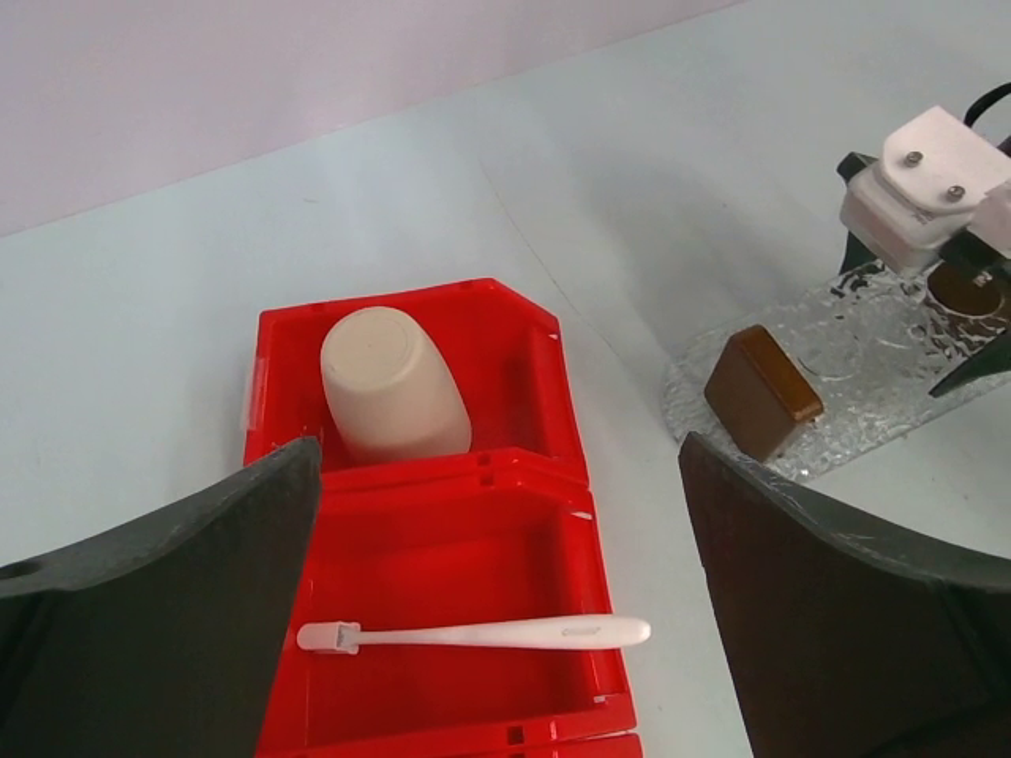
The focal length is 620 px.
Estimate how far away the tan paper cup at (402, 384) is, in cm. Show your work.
True size ≈ 7.2 cm
Edge pixels: (329, 409), (449, 369)
Apparent size = √((449 - 329)² + (409 - 369)²) = 126 px
Depth = focal length × true size / apparent size = 620 × 7.2 / 126 = 35.4 cm
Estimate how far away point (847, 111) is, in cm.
53.8
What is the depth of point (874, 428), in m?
0.39
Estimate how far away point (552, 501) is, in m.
0.33
